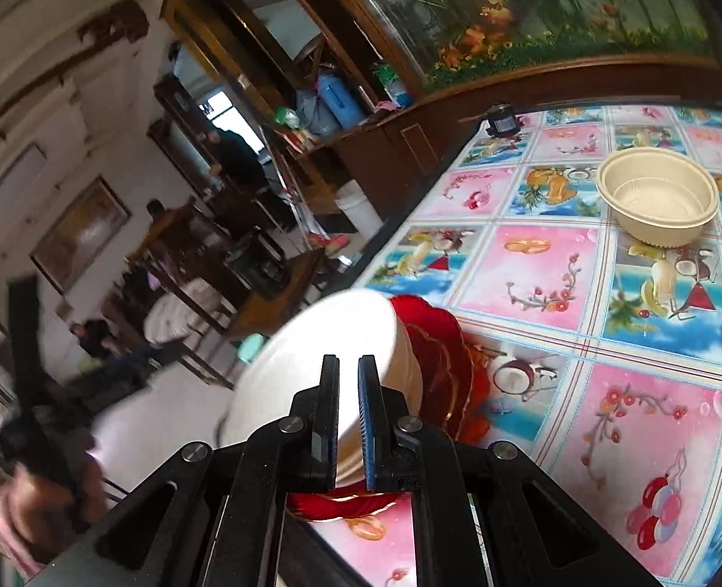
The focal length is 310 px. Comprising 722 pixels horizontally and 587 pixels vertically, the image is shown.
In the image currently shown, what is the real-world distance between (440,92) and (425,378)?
139.6 centimetres

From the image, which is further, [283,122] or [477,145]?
[283,122]

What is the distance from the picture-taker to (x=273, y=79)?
1.724 metres

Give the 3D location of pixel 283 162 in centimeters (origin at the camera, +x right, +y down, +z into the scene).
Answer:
(-56.2, -96.5, 208.9)

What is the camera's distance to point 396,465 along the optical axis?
7.0cm

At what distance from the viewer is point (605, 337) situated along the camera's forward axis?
0.177m

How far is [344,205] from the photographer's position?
6.602ft

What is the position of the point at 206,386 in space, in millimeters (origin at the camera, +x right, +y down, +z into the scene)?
(-1085, 664, 1939)

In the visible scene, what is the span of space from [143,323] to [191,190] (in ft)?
7.294

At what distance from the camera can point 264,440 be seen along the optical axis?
0.233 feet

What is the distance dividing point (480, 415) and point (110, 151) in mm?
5478

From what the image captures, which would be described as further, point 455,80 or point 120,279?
point 120,279

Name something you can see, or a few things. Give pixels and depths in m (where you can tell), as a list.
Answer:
- beige bowl [658, 203]
- white bowl [316, 327]: 0.229 m
- red plate [444, 359]: 0.217 m

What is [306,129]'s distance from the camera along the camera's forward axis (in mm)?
1709

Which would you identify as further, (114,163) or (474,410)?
(114,163)

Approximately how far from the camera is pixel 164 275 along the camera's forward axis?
3.371 feet

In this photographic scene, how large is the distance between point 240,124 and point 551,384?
15.508 ft

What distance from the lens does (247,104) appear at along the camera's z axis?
182.2 centimetres
